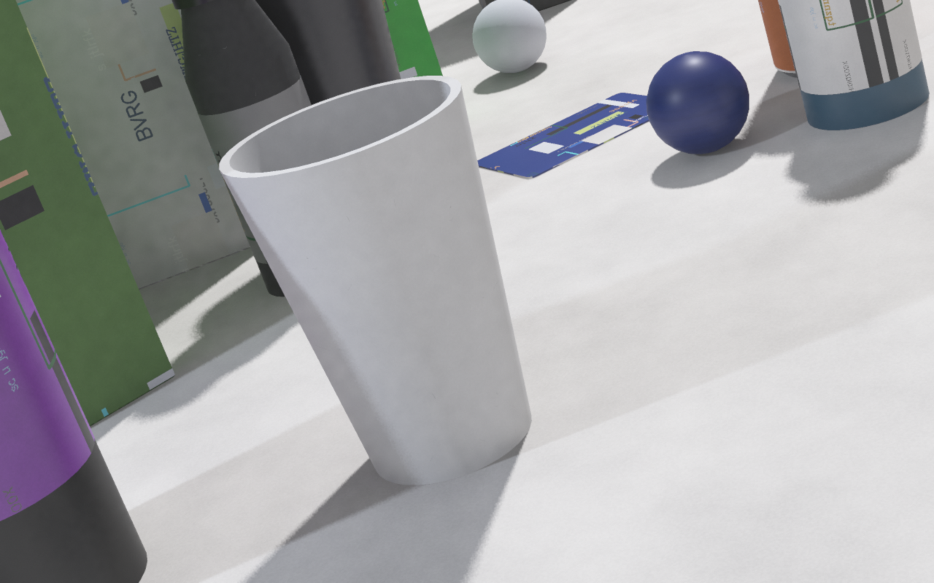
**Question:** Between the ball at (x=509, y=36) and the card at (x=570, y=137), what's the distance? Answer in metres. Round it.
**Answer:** 0.14 m

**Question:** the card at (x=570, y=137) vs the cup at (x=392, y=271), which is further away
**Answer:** The card

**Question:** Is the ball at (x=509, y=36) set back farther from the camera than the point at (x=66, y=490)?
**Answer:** Yes

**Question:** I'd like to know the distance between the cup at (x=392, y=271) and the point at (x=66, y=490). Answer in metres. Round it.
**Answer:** 0.11 m

